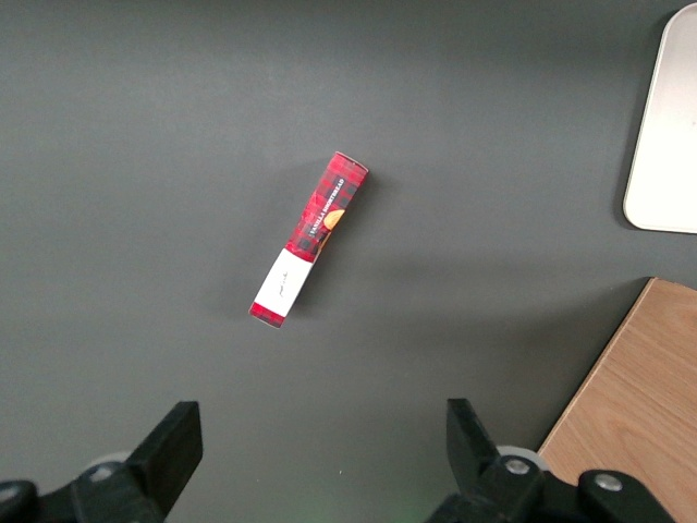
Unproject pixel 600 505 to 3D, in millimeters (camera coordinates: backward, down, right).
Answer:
(-87, 49, 51)

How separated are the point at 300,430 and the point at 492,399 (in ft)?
0.944

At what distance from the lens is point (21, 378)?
594 millimetres

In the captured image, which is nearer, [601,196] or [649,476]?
[649,476]

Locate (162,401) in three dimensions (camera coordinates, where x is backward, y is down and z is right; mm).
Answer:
(-630, 201, -283)

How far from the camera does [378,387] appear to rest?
0.607m

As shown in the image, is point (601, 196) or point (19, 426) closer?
point (601, 196)

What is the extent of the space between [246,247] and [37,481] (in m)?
0.526

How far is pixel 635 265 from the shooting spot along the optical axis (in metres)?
0.565

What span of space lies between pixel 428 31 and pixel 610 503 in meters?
0.517

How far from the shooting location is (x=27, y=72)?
0.497 meters

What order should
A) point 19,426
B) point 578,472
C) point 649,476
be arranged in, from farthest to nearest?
point 19,426 → point 578,472 → point 649,476

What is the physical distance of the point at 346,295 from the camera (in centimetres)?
57.1

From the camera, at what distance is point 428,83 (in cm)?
50.3

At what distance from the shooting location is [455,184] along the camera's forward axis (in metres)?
0.535

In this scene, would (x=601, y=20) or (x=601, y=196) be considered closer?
(x=601, y=20)

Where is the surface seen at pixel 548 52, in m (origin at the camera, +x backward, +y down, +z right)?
(-0.496, -0.253, 0.232)

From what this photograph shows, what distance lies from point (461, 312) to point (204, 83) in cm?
43.8

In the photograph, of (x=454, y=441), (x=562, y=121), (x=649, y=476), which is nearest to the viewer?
(x=454, y=441)

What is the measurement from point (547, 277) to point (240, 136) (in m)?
0.440

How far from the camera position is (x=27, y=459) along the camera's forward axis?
2.064ft

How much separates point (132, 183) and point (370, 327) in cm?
36.1

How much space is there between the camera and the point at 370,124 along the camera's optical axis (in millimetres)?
515
